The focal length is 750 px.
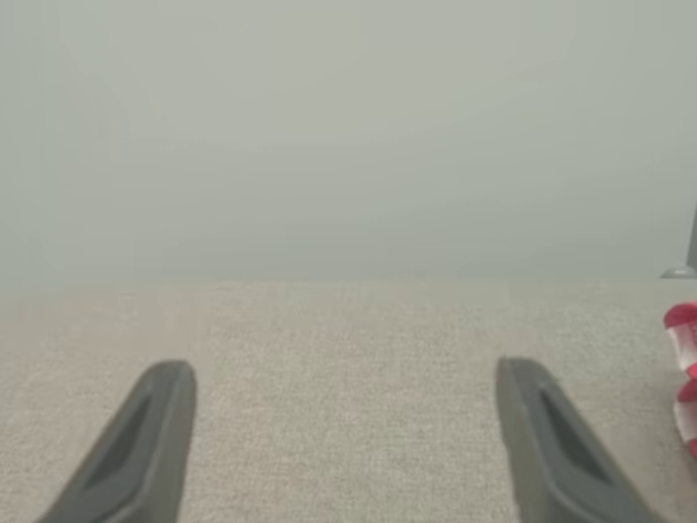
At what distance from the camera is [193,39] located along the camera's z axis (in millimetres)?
727

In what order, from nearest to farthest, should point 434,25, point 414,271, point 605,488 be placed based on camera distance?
point 605,488 → point 434,25 → point 414,271

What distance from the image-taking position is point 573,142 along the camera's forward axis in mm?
738

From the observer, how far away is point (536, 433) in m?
0.089

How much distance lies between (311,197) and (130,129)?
191mm

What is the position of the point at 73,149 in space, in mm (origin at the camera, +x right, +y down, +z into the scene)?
(-277, -111, 771)

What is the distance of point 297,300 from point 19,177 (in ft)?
1.483

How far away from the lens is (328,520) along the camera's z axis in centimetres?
27.7

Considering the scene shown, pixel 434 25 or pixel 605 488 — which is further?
pixel 434 25

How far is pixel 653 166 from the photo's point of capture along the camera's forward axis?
2.436ft

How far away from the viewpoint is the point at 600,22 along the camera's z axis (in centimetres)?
70.1

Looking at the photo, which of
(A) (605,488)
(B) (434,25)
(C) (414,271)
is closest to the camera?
(A) (605,488)

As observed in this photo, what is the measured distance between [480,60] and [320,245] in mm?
241

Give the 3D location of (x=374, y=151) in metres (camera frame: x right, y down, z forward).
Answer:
(0.027, -0.107, 0.753)

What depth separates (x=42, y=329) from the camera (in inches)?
18.04

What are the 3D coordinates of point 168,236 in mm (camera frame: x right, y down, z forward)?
(-189, -25, 799)

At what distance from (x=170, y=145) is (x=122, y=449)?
707mm

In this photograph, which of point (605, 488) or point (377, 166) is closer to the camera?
point (605, 488)

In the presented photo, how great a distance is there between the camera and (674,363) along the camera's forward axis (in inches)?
14.30

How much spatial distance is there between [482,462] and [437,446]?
21 millimetres

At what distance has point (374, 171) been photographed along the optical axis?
0.761m

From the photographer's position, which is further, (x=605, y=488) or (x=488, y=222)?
(x=488, y=222)

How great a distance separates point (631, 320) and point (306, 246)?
0.429 meters
